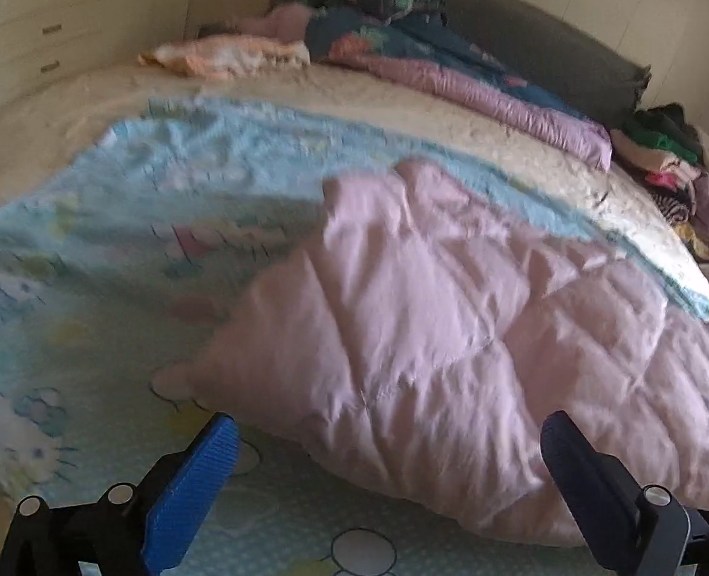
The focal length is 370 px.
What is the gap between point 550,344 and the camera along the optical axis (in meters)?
0.17

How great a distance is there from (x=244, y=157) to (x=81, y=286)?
0.27 meters

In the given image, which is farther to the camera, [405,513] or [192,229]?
[192,229]

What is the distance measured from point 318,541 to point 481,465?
0.328 ft

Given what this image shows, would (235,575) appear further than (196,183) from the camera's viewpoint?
No

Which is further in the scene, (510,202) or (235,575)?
(510,202)

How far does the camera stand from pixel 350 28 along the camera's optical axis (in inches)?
43.00

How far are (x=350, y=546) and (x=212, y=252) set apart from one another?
23.3cm

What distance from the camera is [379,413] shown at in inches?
4.69

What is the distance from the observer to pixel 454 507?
12.0cm

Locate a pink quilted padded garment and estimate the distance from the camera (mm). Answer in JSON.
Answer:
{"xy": [449, 328], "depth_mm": 143}

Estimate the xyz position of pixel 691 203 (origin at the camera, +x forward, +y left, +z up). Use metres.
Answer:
(1.202, -1.585, 0.452)

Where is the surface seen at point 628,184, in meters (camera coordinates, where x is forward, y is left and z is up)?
(1.139, -1.062, 0.437)

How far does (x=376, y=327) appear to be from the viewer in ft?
0.42

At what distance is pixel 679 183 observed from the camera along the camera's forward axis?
3.911 ft

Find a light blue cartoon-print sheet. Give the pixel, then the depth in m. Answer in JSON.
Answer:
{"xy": [86, 243], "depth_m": 0.257}

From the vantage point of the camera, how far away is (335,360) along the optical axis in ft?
0.40

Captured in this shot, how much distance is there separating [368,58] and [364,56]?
0.02 meters

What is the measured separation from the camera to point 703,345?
214 mm
